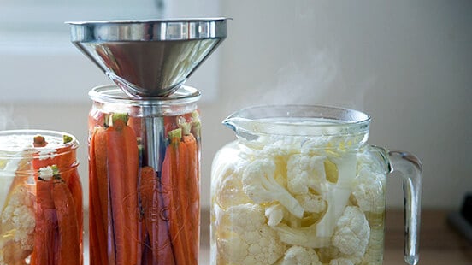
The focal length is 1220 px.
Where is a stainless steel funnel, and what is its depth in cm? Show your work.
Location: (148, 50)
Opposite edges: (81, 50), (225, 37)
Apparent size = √((225 − 81)² + (50 − 37)²) = 145 px
Physical size ≈ 10.9 cm
Distance = focal length × physical size ÷ apparent size = 1220 × 10.9 ÷ 145 = 91.7 cm
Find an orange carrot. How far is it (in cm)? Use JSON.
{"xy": [126, 221], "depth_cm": 95.6}
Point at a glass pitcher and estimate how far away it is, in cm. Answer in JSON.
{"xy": [303, 232], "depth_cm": 94.6}
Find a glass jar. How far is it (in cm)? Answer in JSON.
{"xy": [143, 221], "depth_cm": 95.8}
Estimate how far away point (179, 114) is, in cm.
95.5
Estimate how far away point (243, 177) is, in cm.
95.3
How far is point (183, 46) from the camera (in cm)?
91.4
